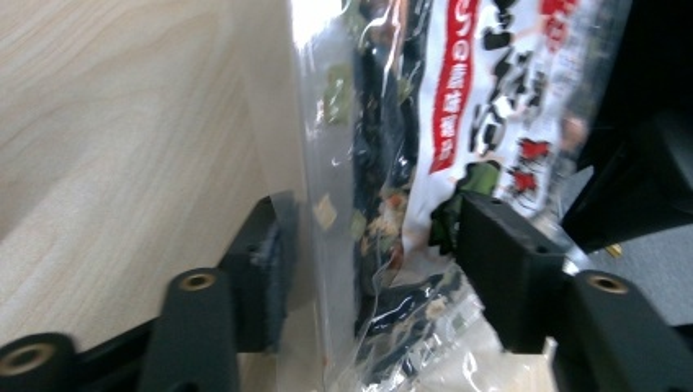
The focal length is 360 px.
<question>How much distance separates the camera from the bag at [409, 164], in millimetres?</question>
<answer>90 millimetres.</answer>
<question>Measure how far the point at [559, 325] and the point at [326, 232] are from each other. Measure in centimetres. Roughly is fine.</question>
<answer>5 centimetres.</answer>
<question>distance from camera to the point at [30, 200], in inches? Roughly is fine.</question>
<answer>4 inches.</answer>
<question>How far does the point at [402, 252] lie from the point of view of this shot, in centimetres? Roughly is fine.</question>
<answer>10 centimetres.</answer>
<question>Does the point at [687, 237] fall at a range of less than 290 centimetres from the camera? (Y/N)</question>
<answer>Y.</answer>
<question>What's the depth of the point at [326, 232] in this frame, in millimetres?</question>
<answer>82 millimetres.</answer>
